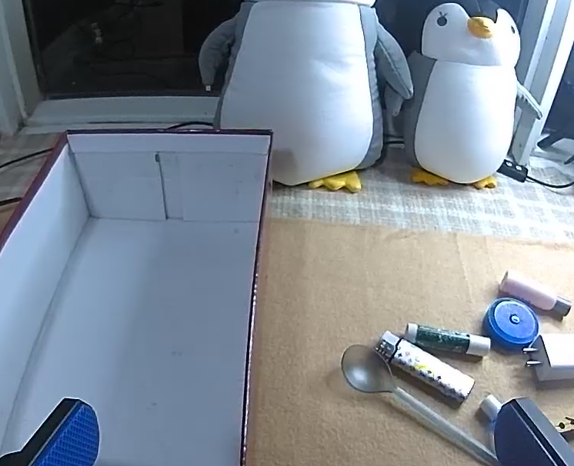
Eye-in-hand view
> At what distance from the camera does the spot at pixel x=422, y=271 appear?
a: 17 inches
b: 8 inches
a
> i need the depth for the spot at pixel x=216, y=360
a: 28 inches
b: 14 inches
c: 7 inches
b
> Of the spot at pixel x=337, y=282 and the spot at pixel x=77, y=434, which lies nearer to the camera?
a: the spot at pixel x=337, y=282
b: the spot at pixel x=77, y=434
b
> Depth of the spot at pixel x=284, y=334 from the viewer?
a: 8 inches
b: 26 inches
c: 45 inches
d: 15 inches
d
